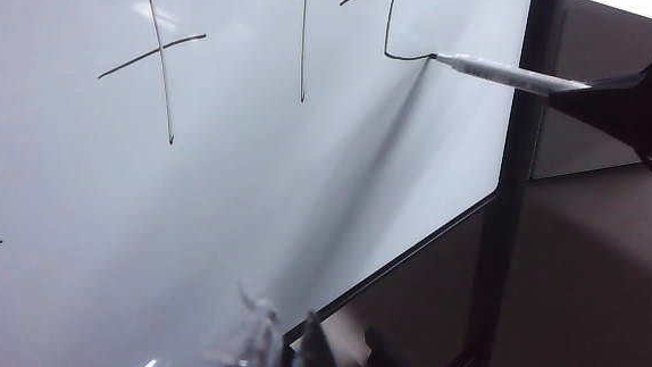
What is the current distance between the fingertips and the whiteboard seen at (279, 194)? Answer in inches. No need to be exact. Say it as you would aloud.
twelve inches
